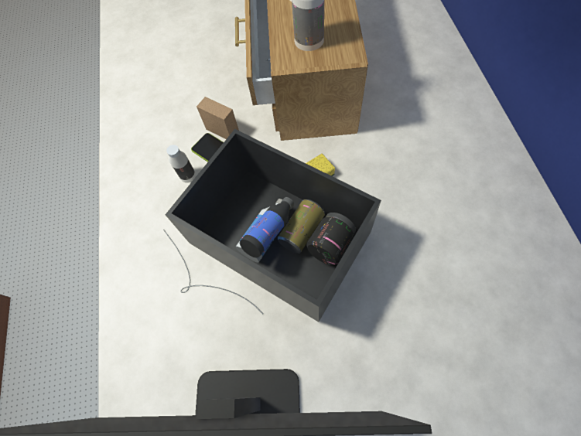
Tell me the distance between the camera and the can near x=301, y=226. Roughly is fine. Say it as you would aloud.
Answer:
Eighty-nine centimetres.
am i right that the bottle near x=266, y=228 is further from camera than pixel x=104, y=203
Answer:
No.
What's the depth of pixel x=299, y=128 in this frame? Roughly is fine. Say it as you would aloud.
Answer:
One hundred four centimetres.
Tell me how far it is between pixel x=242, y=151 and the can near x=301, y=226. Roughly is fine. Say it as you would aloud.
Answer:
Twenty-four centimetres.
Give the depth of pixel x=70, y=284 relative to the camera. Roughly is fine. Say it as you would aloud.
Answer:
One hundred eighty-nine centimetres.
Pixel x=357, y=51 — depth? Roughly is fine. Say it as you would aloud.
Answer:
Eighty-eight centimetres.
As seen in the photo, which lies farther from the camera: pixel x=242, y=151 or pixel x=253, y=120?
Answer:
Pixel x=253, y=120.
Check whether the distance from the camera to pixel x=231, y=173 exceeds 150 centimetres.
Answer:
No.
